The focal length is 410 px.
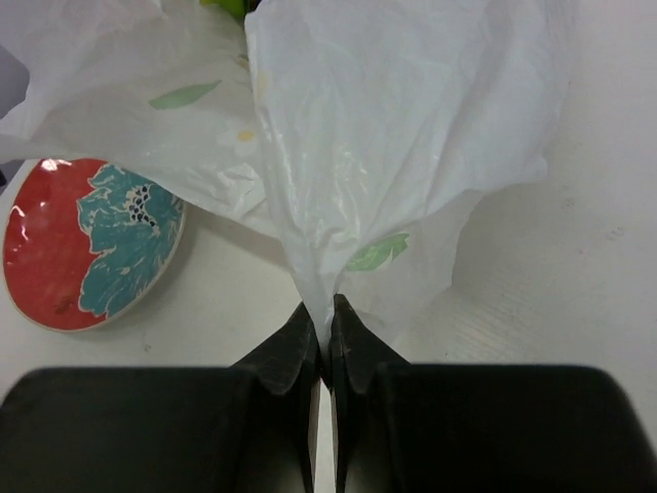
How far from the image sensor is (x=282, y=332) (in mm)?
103

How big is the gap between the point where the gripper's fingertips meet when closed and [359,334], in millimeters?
49

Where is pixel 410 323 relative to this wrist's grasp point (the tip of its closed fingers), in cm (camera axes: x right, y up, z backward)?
(6.3, -3.7, -14.9)

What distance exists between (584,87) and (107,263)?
1.421 ft

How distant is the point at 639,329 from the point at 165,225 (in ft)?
1.209

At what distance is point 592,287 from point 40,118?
36.0cm

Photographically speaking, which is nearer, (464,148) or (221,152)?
(464,148)

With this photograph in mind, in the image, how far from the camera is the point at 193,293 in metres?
0.356

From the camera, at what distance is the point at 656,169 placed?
0.918 feet

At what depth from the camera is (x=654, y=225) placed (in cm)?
27.1

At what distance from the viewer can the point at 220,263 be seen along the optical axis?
356 millimetres

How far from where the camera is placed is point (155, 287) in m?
0.368

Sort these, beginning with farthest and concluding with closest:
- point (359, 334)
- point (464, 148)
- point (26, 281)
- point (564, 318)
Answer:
point (26, 281) > point (564, 318) > point (464, 148) > point (359, 334)

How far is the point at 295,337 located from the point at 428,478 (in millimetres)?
70

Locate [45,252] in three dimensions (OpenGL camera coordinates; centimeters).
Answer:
(-27.3, -0.7, -39.1)

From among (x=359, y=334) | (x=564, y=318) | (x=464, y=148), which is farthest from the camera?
(x=564, y=318)

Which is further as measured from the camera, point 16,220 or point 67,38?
point 16,220

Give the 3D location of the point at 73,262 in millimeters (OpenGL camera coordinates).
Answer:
(-242, -17, -386)

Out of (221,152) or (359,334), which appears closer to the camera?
(359,334)

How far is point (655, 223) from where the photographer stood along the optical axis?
0.271 meters

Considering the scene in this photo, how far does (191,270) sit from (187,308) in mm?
34

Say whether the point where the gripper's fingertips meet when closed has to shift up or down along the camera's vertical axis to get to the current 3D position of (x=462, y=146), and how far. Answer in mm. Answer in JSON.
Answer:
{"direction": "up", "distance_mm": 69}

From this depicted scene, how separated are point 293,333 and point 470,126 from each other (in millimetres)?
149

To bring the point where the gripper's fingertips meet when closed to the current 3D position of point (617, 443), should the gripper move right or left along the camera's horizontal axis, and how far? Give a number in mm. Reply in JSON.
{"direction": "right", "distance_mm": 21}

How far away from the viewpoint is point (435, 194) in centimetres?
19.1

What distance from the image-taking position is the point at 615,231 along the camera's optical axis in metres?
0.277

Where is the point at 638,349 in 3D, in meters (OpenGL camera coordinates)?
(0.200, -0.067, -0.255)
